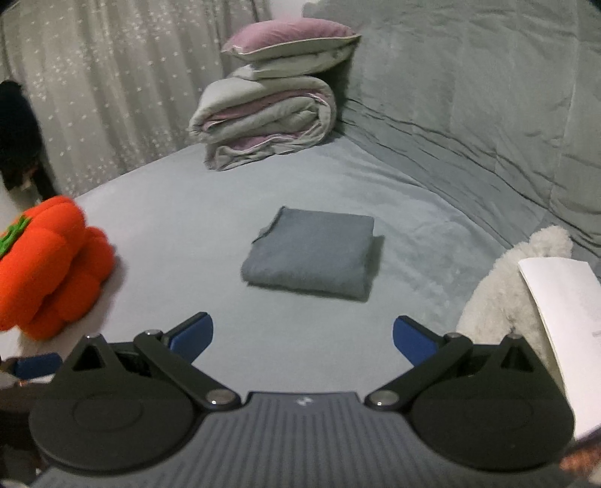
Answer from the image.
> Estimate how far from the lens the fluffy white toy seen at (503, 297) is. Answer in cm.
roughly 27.2 cm
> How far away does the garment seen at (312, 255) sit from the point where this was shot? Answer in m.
roughly 0.410 m
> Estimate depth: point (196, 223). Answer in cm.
roughly 63.4 cm
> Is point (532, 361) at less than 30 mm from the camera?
no
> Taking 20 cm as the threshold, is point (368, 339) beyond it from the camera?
yes
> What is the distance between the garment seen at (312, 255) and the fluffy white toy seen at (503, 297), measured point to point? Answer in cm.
roughly 27.1 cm
